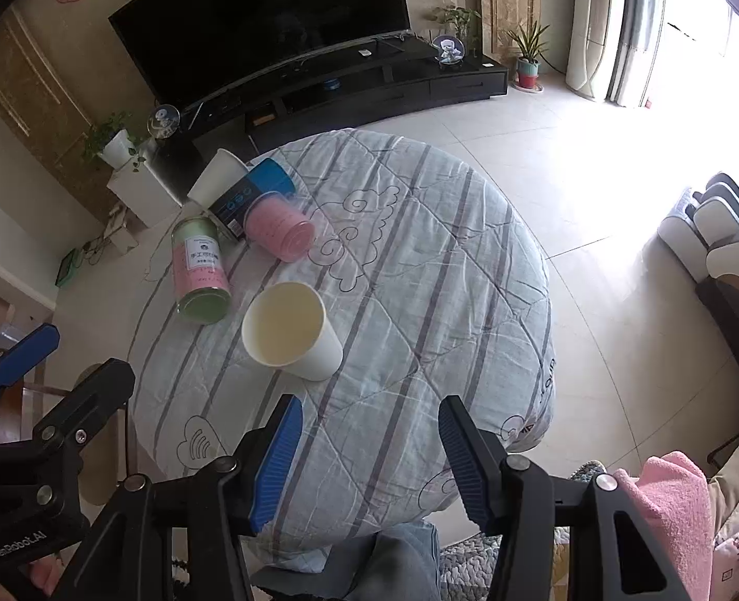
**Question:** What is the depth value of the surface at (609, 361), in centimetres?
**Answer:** The surface at (609, 361) sits about 89 centimetres away.

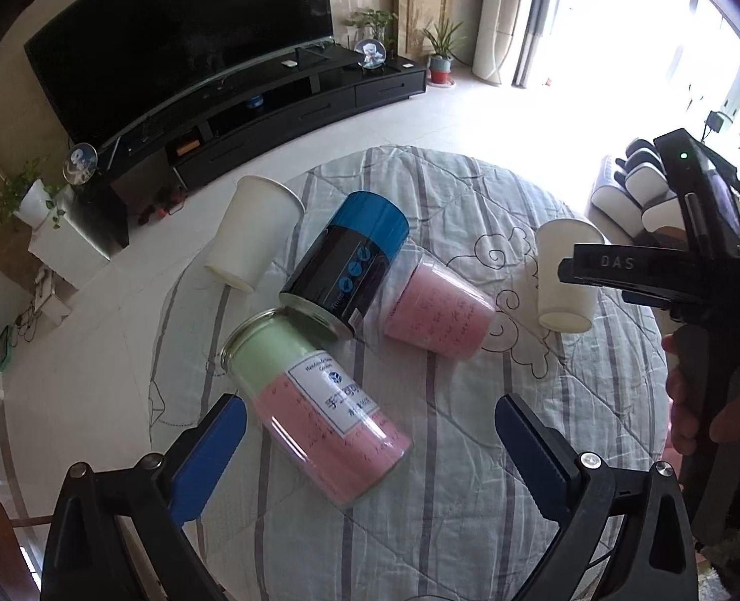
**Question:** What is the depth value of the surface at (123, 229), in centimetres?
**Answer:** The surface at (123, 229) sits about 123 centimetres away.

